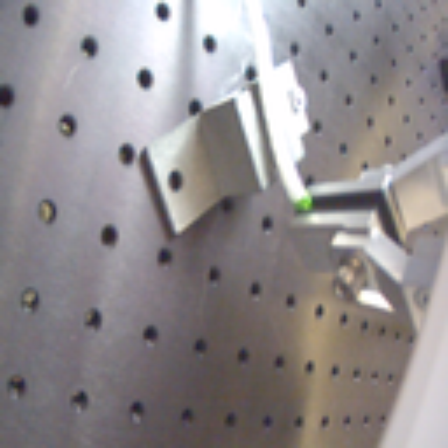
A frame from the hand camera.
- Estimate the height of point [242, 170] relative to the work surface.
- 2.1 cm.
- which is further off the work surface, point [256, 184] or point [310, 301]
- Point [256, 184].
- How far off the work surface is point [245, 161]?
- 2.5 cm.
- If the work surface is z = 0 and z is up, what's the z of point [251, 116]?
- 2.9 cm.
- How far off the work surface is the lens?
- 13.7 cm.
